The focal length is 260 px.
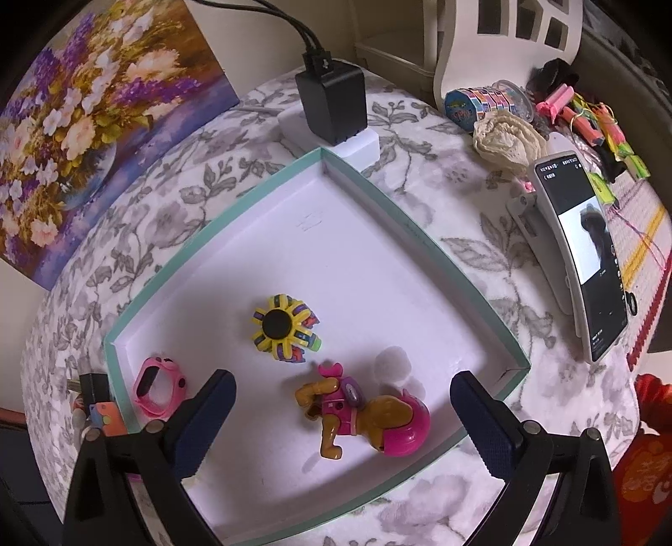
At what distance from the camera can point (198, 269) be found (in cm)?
21.5

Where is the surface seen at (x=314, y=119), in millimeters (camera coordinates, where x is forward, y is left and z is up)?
(183, 23, 151)

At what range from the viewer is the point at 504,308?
166 millimetres

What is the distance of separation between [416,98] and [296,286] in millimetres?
281

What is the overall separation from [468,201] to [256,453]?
269 mm

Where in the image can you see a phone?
(582,256)

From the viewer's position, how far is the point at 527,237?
0.175 meters

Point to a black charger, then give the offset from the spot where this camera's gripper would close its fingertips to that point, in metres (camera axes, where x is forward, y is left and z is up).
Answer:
[332,101], offset (0.021, 0.007, 0.179)

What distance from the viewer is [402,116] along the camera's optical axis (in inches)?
9.39

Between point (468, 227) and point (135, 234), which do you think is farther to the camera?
point (135, 234)

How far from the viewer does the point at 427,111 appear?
23.7 centimetres

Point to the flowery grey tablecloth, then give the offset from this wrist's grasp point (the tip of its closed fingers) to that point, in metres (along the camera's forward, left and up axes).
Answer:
(483, 235), offset (0.055, -0.116, 0.086)

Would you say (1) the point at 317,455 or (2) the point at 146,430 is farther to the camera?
(1) the point at 317,455

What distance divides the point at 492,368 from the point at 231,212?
0.237 meters

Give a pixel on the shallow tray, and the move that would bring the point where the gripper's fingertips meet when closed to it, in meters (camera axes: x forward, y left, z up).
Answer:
(424,248), offset (0.039, -0.056, 0.069)

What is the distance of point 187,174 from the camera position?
25.8cm

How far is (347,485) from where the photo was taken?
0.146m

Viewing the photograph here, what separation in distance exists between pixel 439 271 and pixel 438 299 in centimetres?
2.0

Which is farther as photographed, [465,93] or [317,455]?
[465,93]

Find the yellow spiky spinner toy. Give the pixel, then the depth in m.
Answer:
[286, 332], 0.140 m

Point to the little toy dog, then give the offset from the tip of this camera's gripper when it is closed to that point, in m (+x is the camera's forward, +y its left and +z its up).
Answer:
[361,416], offset (0.005, -0.011, -0.032)

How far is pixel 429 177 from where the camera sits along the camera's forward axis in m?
0.208

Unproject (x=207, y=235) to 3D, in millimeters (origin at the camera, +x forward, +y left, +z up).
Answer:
(197, 115, 52)
